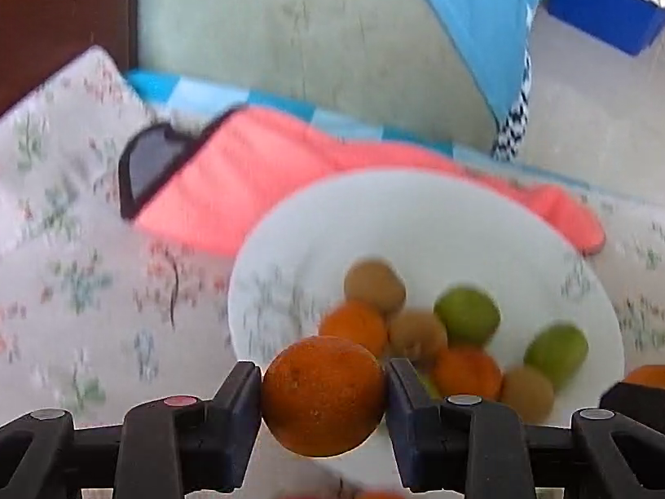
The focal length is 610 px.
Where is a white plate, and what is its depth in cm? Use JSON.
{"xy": [447, 233], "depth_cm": 34.5}
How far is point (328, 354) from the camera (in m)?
0.144
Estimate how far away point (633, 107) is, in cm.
134.6
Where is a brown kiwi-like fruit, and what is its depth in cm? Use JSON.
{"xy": [369, 281], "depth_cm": 28.5}
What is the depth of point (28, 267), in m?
0.302
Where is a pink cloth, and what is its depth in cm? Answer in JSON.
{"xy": [261, 156], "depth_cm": 35.6}
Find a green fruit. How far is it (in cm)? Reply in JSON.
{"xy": [469, 314], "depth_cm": 27.7}
